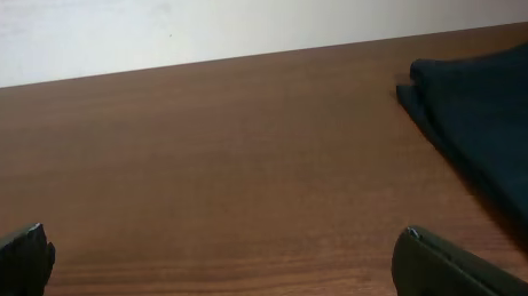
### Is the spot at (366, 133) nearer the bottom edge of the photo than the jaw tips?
No.

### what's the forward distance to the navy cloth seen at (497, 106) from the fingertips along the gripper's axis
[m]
0.280 m in the pointing direction.

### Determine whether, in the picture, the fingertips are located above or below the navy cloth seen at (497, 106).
In the picture, the fingertips are below the navy cloth seen at (497, 106).

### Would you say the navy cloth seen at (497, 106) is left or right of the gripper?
I'm going with right.

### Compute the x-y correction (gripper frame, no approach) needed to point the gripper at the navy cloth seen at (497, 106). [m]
Move 0.286 m to the right and 0.088 m down.

